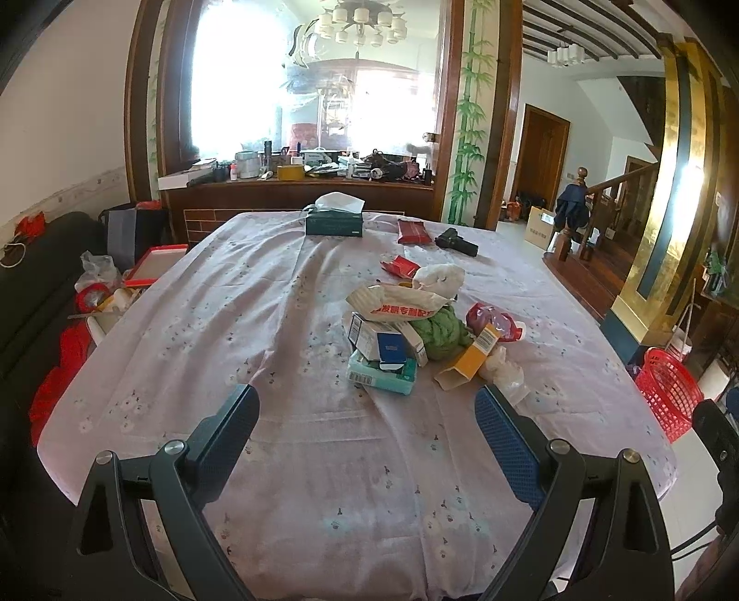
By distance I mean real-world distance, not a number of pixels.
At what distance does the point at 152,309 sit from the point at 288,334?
270mm

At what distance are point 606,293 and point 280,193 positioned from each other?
8.956 feet

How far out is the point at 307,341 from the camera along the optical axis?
38.0cm

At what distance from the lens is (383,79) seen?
4.360 ft

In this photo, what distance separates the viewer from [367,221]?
790 mm

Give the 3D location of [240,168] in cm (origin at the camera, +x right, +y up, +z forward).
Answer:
(-51.9, 56.6, 97.7)

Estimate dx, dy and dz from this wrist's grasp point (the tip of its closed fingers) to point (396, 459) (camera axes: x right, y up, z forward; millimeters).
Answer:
(28, -111, 114)

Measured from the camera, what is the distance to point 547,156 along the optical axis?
12.294 feet

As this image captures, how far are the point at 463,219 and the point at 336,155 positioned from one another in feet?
2.080

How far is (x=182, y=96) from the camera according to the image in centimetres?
87.9

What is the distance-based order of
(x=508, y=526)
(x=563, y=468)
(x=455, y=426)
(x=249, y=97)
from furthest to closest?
(x=249, y=97)
(x=455, y=426)
(x=508, y=526)
(x=563, y=468)

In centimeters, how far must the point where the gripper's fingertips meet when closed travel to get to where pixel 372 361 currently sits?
19.7

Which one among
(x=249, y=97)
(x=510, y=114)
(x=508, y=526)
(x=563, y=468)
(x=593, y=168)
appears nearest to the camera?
(x=563, y=468)

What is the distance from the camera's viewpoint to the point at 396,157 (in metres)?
1.047

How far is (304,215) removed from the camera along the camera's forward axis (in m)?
0.832

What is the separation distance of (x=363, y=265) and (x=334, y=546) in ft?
1.644

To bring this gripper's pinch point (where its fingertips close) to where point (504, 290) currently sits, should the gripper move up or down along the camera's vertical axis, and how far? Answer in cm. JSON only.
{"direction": "up", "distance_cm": 7.1}

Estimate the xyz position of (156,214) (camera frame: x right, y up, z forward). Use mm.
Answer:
(-957, 423, 974)

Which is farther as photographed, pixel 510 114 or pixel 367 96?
pixel 367 96

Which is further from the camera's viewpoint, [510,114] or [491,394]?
[510,114]

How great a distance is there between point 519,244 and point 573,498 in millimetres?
3766

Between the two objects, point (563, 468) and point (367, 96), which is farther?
point (367, 96)

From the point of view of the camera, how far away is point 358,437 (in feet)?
0.869

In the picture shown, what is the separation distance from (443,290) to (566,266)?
9.975ft

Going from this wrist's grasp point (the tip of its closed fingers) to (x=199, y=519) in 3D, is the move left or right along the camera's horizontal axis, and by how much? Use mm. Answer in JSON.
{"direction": "left", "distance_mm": 37}

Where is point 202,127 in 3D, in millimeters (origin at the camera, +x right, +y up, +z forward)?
(-888, 970, 1113)

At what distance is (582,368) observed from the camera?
1.140ft
